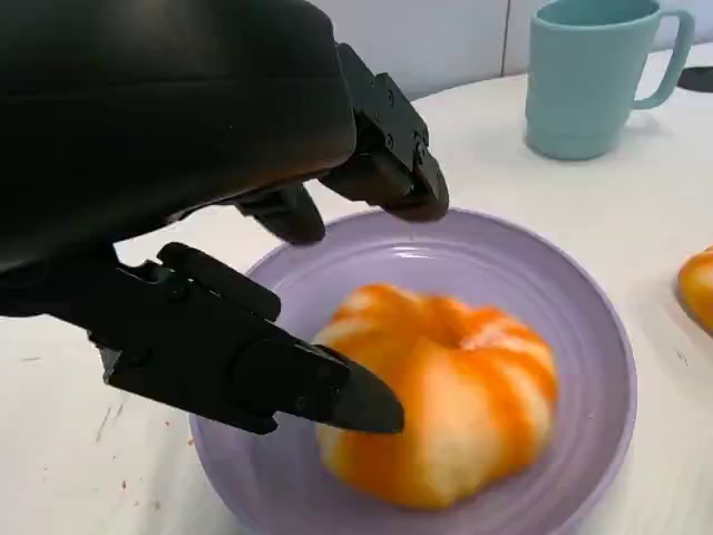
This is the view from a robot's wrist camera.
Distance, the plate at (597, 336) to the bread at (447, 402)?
Around 9.8 centimeters, point to point.
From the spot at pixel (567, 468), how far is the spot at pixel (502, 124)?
~31.5 centimeters
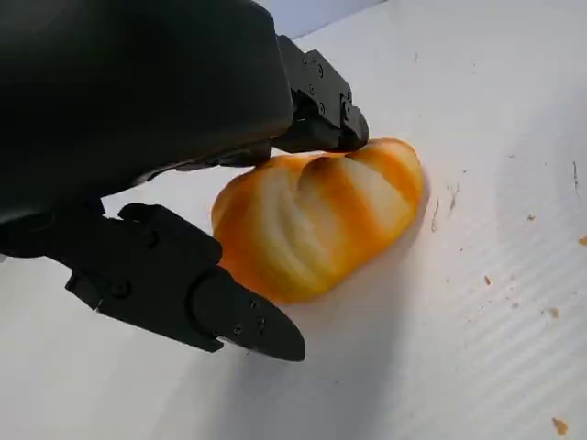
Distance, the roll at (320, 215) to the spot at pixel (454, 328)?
Around 6.5 centimeters, point to point.
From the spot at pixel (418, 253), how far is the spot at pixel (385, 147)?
~5.1 centimeters
